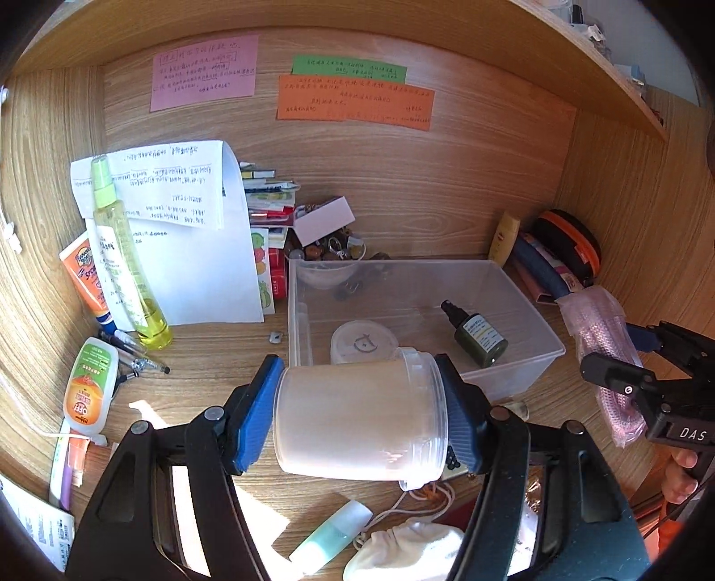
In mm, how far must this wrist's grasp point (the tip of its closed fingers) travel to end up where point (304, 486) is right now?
134

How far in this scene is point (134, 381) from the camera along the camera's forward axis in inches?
8.37

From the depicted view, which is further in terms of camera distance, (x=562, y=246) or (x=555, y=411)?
(x=562, y=246)

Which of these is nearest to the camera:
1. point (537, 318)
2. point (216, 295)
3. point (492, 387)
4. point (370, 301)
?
point (492, 387)

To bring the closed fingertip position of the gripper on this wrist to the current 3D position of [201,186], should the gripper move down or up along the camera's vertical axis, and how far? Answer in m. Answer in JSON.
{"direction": "up", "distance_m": 0.109}

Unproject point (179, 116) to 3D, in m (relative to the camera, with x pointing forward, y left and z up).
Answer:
(0.244, 0.229, 0.222)

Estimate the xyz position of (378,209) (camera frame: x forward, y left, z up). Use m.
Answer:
(0.398, -0.031, 0.120)

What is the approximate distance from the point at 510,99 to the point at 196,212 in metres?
0.462

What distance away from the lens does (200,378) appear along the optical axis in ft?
0.778

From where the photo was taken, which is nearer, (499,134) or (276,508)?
(276,508)

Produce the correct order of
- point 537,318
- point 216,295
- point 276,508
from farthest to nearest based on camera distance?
point 216,295 > point 537,318 > point 276,508

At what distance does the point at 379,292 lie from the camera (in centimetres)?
32.6

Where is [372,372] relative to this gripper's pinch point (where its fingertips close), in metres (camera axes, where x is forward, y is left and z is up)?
(-0.028, -0.006, 0.003)

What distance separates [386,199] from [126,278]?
351 millimetres

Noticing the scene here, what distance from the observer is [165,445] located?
6.1cm

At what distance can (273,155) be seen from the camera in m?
0.316

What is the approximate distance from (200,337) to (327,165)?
27.1 centimetres

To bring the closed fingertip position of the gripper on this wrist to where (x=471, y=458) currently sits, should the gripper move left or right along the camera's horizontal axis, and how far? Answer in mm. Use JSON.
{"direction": "right", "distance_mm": 33}

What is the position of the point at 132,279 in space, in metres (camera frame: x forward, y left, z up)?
(0.200, 0.218, 0.010)

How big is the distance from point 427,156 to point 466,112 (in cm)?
9.7

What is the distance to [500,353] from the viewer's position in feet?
0.870

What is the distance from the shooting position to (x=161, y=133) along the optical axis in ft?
0.817

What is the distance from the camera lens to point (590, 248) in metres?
0.329

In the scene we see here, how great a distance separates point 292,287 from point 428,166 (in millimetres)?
275

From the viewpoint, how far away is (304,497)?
0.543ft

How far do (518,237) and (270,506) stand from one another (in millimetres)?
519
